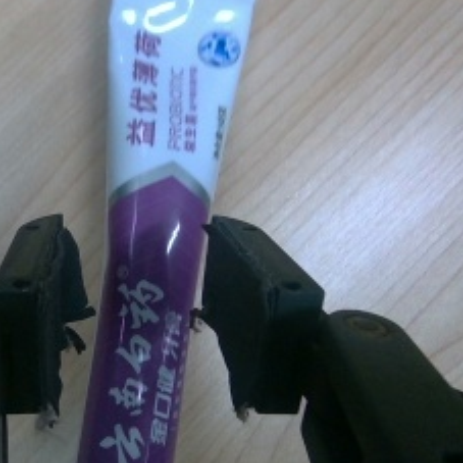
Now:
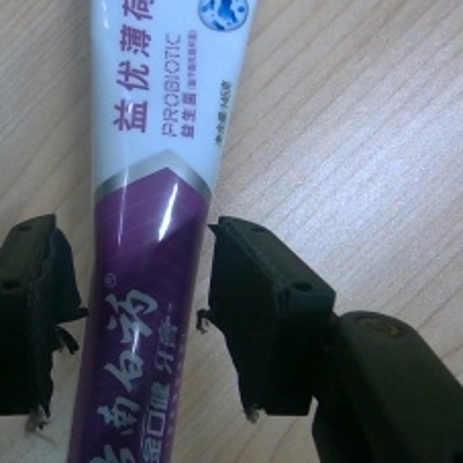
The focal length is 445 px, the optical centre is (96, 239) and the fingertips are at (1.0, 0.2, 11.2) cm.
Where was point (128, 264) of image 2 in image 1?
[138, 258]
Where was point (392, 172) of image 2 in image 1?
[371, 188]
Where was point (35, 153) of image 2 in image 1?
[57, 169]
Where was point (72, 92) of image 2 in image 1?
[90, 117]
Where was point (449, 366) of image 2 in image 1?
[436, 365]
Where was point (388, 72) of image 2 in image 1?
[363, 102]
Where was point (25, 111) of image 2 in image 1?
[49, 132]
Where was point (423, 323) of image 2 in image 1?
[407, 325]
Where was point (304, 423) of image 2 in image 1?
[297, 421]
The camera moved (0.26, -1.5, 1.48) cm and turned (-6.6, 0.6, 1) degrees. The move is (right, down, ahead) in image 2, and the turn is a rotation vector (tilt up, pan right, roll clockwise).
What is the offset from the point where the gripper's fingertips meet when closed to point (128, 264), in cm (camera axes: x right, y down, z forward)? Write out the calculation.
Match in image 1: (138, 258)
Lens distortion: small
With the camera's turn undone = (138, 258) rotated by (6.6, -0.6, -1) degrees = (133, 206)
Disparity in y = 206 - 264 = -58 px
Pixels from centre = 206 - 239 = -33 px
Depth = (focal length * move down - pixels from centre * move ahead) / disparity = (445 * (-1.5) - (-33) * 1.48) / (-58) = (-667.5 - (-48.84)) / (-58) = -618.66 / (-58) = 10.7 cm
Right of the camera = (x - centre x) * depth / focal length = (128 - 96) * 10.7 / 445 = 0.8 cm
Down from the camera = (y - centre y) * depth / focal length = (264 - 239) * 10.7 / 445 = 0.6 cm
Offset = (right, down, depth) - fingertips = (0.8, 0.6, 10.7) - (1.0, 0.2, 11.2) = (-0.2, 0.4, -0.5) cm
Between the fingers? yes
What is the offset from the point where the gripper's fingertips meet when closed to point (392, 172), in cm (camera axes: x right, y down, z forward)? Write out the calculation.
Match in image 1: (371, 188)
Lens distortion: small
With the camera's turn undone = (371, 188) rotated by (6.6, -0.6, -1) degrees = (369, 131)
Disparity in y = 131 - 172 = -41 px
Pixels from centre = 131 - 239 = -108 px
Depth = (focal length * move down - pixels from centre * move ahead) / disparity = (445 * (-1.5) - (-108) * 1.48) / (-41) = (-667.5 - (-159.84)) / (-41) = -507.66 / (-41) = 12.4 cm
Right of the camera: about 8.4 cm
Down from the camera: about -1.9 cm
Offset = (right, down, depth) - fingertips = (8.4, -1.9, 12.4) - (1.0, 0.2, 11.2) = (7.4, -2.1, 1.2) cm
Between the fingers? no
